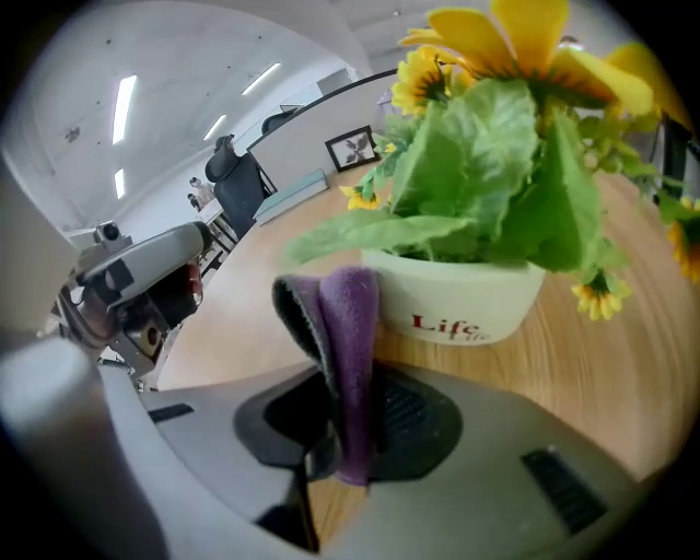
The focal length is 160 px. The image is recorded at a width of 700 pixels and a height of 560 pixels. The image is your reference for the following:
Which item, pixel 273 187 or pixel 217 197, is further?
pixel 217 197

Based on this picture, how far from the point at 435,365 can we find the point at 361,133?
570mm

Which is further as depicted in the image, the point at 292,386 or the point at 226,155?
the point at 226,155

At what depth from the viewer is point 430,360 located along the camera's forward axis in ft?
0.356

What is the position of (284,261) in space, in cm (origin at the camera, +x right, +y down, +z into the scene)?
(-11.0, -2.5, 26.6)

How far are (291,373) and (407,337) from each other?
9.1 centimetres

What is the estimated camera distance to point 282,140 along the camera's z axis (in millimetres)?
463

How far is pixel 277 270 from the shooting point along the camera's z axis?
0.258 meters

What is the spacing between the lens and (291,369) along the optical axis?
82 mm

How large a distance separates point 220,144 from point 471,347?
3.769ft

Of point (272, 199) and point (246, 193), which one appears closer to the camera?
point (272, 199)

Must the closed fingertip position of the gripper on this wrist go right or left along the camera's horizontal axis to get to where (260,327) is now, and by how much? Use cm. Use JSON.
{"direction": "left", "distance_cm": 10.7}

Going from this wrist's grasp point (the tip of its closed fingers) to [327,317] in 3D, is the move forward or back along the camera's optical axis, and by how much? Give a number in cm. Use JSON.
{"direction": "back", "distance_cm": 2.3}

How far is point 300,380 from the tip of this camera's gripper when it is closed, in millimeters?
40

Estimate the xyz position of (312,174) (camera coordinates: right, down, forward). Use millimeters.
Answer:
(-129, -347, 500)

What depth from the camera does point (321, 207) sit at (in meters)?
0.361

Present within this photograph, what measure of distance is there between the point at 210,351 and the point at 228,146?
934 mm

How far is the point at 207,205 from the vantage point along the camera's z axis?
2334mm

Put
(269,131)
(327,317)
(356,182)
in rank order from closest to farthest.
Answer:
1. (327,317)
2. (356,182)
3. (269,131)

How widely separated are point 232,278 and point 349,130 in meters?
0.533

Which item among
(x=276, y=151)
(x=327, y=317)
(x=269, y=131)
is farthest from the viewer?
(x=276, y=151)

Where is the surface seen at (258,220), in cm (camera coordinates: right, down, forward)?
(-28.3, -17.4, 45.7)

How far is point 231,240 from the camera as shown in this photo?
314.0 centimetres

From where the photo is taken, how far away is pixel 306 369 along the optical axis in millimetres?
83

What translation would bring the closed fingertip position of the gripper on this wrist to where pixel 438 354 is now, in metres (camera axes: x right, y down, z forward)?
(0.073, 0.006, 0.002)

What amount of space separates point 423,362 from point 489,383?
51 millimetres

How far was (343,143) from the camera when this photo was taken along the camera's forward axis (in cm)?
43.2
